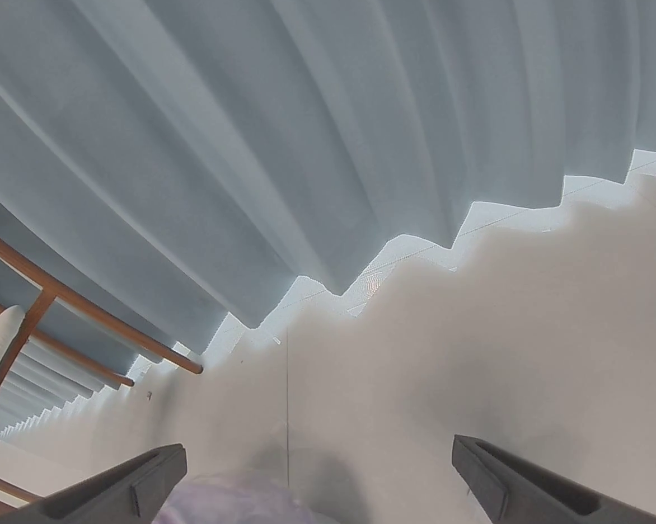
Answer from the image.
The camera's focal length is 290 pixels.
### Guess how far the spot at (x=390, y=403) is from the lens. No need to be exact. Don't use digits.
four hundred one millimetres

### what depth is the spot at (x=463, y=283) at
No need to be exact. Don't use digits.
four hundred eighty-six millimetres

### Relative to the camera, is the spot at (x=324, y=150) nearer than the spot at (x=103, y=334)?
yes

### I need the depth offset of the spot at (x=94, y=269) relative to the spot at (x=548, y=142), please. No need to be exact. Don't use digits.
seventy-two millimetres

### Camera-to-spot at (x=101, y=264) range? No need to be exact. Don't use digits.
four hundred fifty-eight millimetres

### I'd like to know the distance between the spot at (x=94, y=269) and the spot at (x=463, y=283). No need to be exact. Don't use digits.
six hundred seventy-seven millimetres

